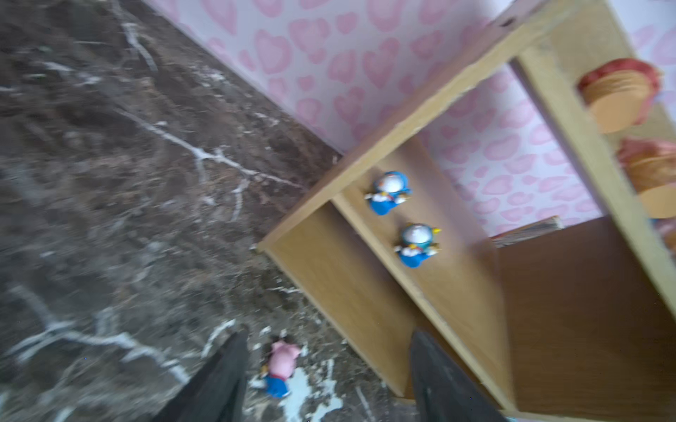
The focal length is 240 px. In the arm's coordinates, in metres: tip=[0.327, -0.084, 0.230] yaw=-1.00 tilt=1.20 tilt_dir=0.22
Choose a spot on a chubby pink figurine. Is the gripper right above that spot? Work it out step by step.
Chubby pink figurine: pixel (285, 355)
Where the gripper would land: (183, 367)
Offset right in the picture ≈ 0.097 m
Offset up in the picture ≈ 0.012 m
Picture right, in the arm's axes = (cos(yaw), sin(yaw)) = (cos(-1.00), sin(-1.00)) = (0.540, -0.841)
Picture up, in the arm's axes = (-sin(yaw), cos(yaw)) = (0.841, 0.540)
Move = offset right × picture right + offset up × picture up = 0.097 × (0.540, -0.841) + 0.012 × (0.841, 0.540) = (0.062, -0.075) m
Target = tip + move = (0.327, -0.084) + (0.062, -0.075) = (0.389, -0.159) m
Distance to move = √(0.062² + (-0.075)²) = 0.097 m
Lined up (within 0.02 m)? 0.097 ≥ 0.02, so no
